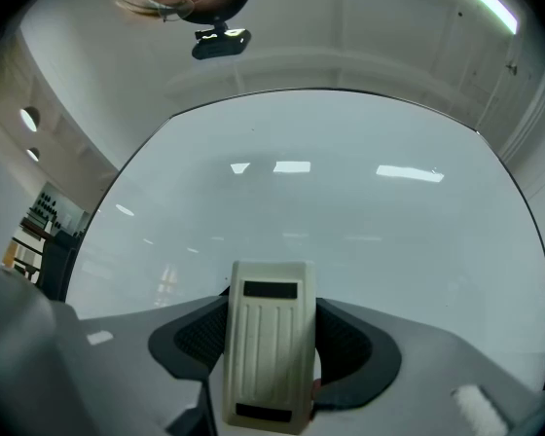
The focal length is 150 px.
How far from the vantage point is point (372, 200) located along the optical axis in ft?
0.470

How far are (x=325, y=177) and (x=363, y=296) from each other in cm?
13.2

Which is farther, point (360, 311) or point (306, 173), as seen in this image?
point (306, 173)

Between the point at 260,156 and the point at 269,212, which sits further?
the point at 260,156

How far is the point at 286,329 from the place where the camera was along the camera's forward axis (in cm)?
7.6

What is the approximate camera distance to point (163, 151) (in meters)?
0.298

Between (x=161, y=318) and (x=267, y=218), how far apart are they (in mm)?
121

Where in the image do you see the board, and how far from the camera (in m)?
(329, 193), 0.156 m

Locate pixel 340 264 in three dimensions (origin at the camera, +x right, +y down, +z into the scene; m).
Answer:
(0.059, 0.040, 0.118)

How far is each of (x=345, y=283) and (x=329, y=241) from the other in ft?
0.131

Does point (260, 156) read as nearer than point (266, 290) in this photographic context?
No

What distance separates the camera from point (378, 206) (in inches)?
5.47

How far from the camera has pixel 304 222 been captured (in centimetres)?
14.3

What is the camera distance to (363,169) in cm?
16.6

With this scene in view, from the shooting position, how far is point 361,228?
0.131m

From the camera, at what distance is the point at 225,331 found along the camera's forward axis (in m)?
0.081

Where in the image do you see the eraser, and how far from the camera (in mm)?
[268, 345], 72 mm

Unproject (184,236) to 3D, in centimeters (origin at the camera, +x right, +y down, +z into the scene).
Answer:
(-10.4, 2.0, 15.7)

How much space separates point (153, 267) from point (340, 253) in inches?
8.18
